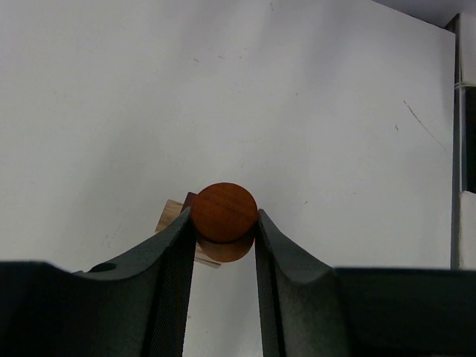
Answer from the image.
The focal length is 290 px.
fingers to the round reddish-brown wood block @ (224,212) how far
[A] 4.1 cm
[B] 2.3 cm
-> B
